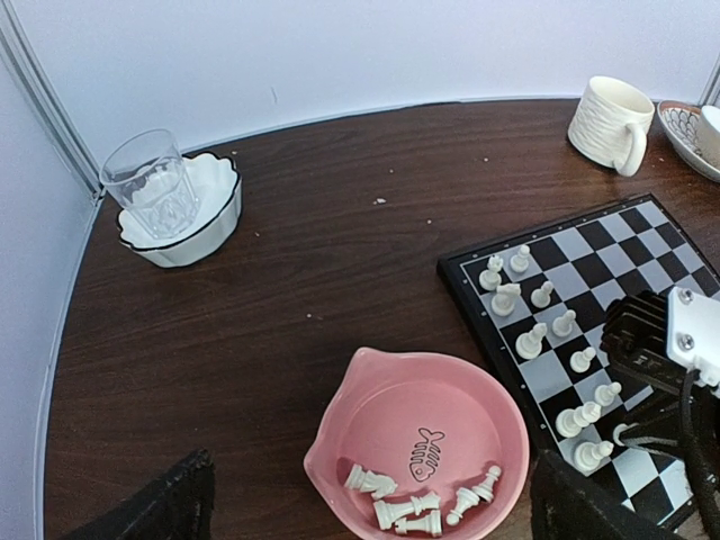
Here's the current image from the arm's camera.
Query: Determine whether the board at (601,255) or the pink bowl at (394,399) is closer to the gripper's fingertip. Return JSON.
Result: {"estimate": "pink bowl"}
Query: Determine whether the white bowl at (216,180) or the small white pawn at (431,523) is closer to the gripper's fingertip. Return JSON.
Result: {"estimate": "small white pawn"}
